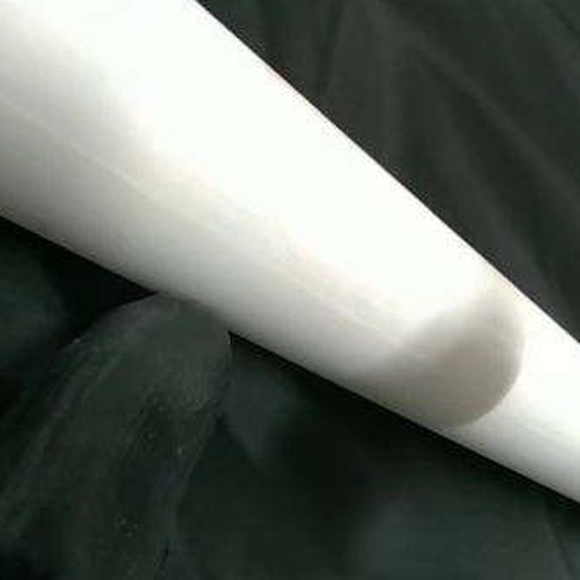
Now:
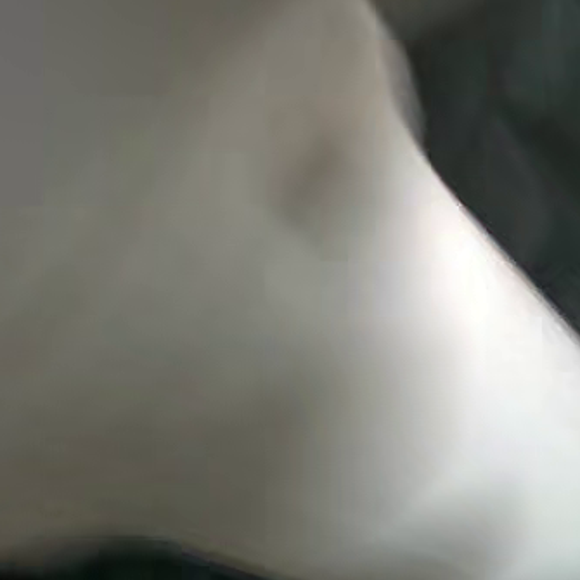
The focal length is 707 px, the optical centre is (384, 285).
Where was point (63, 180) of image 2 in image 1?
out of view
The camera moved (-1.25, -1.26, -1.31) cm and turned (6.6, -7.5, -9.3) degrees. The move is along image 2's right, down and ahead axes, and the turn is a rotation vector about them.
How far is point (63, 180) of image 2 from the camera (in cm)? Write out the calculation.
Same point in image 1: out of view, so can't triangulate
Depth ≈ 6.1 cm
